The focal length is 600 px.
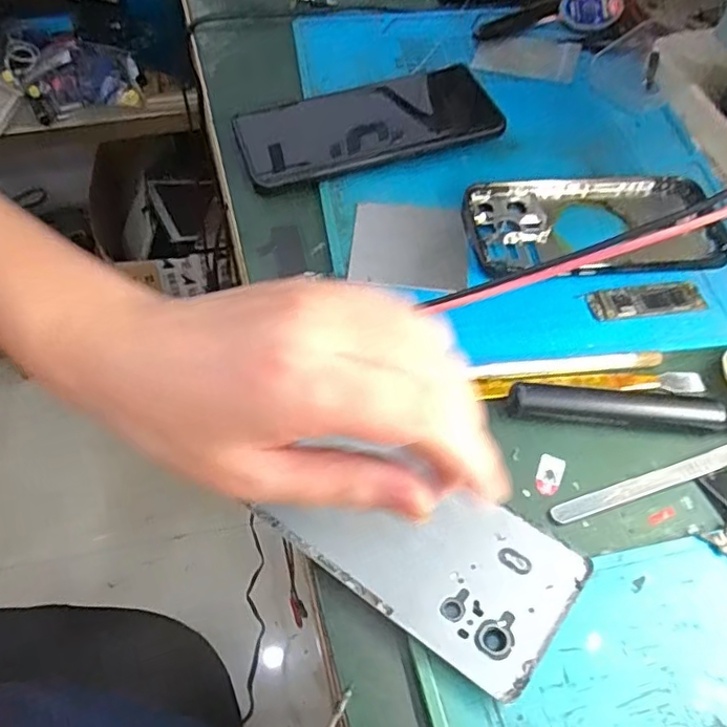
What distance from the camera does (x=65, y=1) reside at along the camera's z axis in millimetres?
933

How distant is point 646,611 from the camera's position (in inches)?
9.54

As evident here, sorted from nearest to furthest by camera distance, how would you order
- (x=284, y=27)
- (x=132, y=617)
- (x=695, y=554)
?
(x=695, y=554)
(x=284, y=27)
(x=132, y=617)

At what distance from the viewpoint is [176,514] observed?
3.444ft

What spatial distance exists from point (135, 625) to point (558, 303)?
49.8 cm

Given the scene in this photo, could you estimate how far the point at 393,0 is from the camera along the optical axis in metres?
0.54

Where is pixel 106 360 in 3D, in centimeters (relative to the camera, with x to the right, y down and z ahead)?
(-8.9, 0.0, 20.3)

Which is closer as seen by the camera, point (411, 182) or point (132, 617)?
point (411, 182)

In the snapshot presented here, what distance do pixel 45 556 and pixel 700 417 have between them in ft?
3.54

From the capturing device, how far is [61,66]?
859mm

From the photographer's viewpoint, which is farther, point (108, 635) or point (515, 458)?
point (108, 635)

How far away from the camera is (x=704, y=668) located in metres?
0.23

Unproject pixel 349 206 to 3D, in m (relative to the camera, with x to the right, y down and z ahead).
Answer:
(-0.010, -0.094, 0.387)

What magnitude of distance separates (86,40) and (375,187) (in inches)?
28.90

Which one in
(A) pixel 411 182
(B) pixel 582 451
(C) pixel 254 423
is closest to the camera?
(C) pixel 254 423

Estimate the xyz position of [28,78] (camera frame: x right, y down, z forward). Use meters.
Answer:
(-0.463, -0.385, 0.854)

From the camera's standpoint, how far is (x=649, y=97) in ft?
1.47

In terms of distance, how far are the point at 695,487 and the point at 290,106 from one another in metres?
0.35

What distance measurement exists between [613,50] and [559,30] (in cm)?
4.8

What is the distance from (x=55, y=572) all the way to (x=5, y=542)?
11.5cm

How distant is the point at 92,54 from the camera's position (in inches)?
35.29

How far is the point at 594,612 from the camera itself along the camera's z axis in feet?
0.79

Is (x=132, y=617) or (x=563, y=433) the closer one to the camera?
(x=563, y=433)
